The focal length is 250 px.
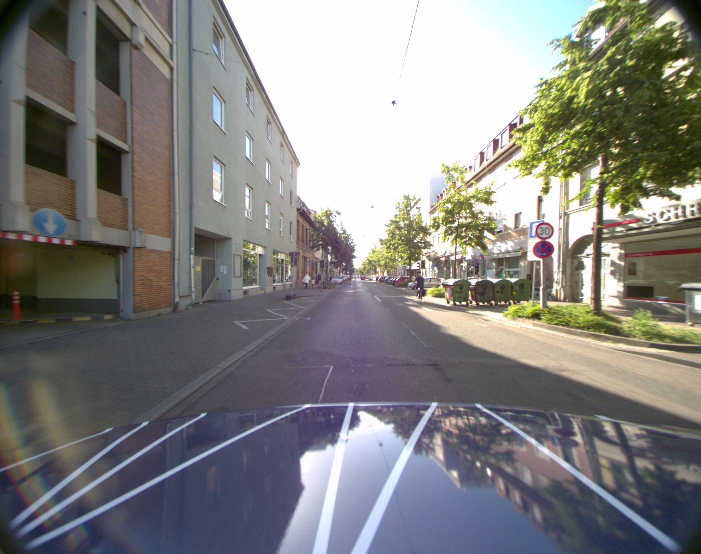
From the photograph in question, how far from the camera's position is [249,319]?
9.04 m

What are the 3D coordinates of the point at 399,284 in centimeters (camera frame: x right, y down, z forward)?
(644, 70, 3326)

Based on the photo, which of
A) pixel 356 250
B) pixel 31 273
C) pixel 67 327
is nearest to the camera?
pixel 67 327

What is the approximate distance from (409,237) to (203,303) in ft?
78.9

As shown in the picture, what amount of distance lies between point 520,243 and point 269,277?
62.5 feet

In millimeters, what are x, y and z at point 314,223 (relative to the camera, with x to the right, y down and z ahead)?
(-5383, -8034, 35474)

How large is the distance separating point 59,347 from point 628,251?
20.2 meters

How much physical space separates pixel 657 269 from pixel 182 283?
20.3 m

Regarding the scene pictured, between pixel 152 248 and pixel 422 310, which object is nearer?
pixel 152 248

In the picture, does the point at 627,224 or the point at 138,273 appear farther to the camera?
the point at 627,224

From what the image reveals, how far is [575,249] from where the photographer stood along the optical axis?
47.0 feet

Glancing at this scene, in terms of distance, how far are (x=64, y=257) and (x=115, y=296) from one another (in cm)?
234

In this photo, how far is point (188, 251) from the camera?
30.0 feet

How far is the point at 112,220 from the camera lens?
6.72m

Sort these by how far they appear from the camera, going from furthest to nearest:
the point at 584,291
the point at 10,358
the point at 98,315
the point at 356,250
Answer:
the point at 356,250, the point at 584,291, the point at 98,315, the point at 10,358

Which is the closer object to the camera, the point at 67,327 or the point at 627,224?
the point at 67,327

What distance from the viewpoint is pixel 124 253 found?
23.1ft

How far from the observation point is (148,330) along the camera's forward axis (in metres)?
6.73

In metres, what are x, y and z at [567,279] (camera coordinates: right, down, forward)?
(12.81, -0.05, 14.62)

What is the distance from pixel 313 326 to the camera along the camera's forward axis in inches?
332

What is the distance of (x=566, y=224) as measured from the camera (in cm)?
1465

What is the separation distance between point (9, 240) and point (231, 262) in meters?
7.81

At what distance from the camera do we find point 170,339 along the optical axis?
6.05 m
